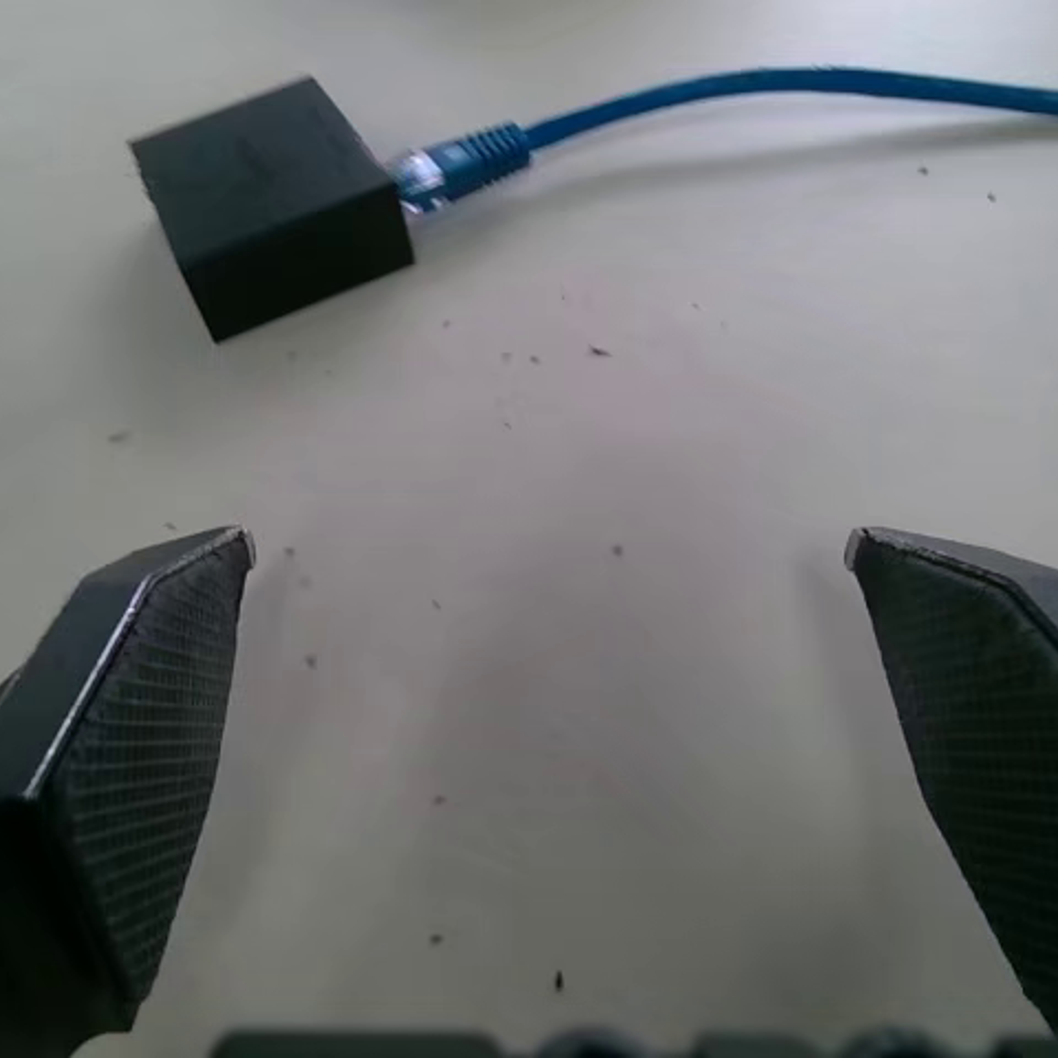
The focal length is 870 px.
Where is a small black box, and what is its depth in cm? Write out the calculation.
Position in the image: (278, 210)
Edges: (171, 243), (375, 161)
Size in the image = sqrt((375 - 171)**2 + (243 - 161)**2) = 220 px
Actual size ~ 3.9 cm
Depth = focal length * actual size / size in the image = 870 * 3.9 / 220 = 15.4 cm
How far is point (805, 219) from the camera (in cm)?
15.2
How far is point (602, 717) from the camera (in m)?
0.103
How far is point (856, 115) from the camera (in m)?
0.167
